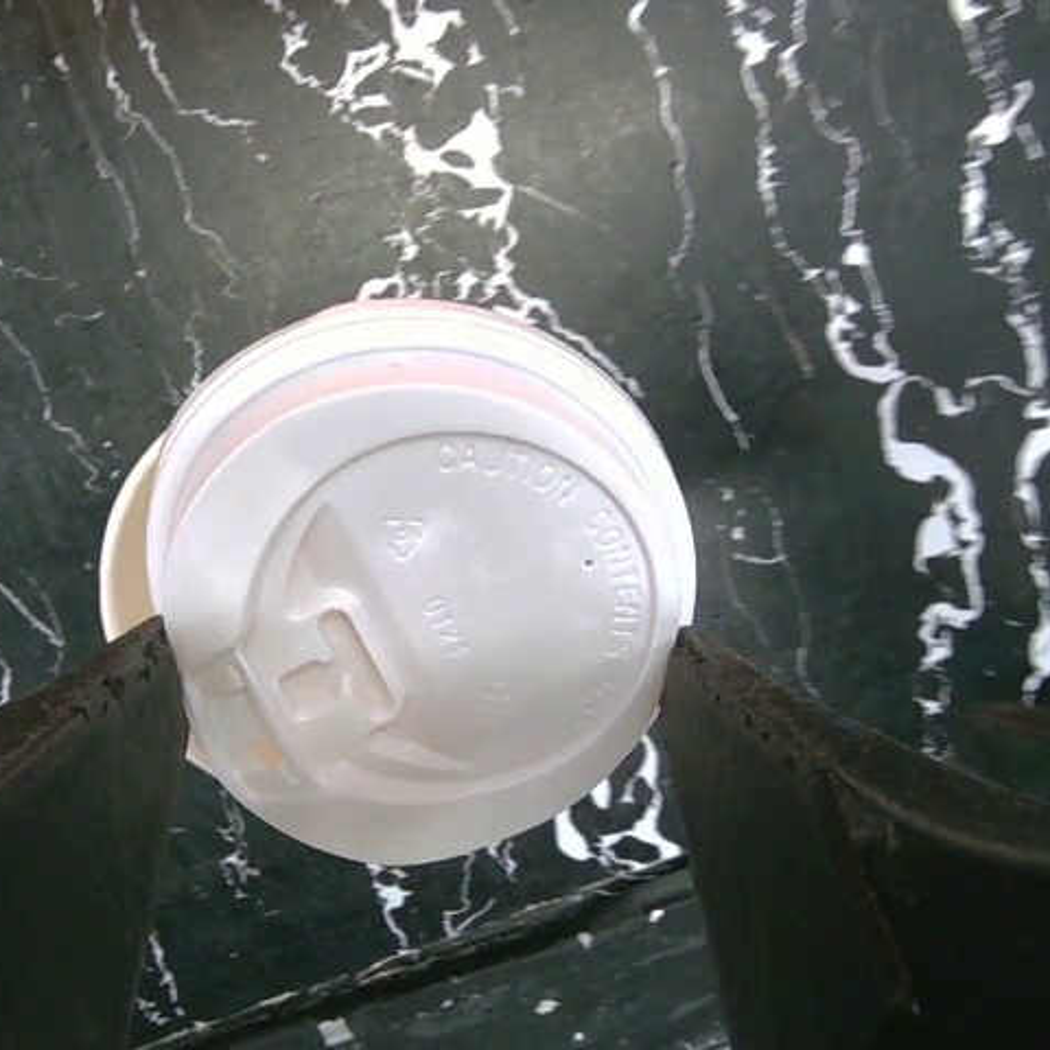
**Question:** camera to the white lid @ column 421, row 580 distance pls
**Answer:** 135 millimeters

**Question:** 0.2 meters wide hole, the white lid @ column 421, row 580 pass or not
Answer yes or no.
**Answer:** yes

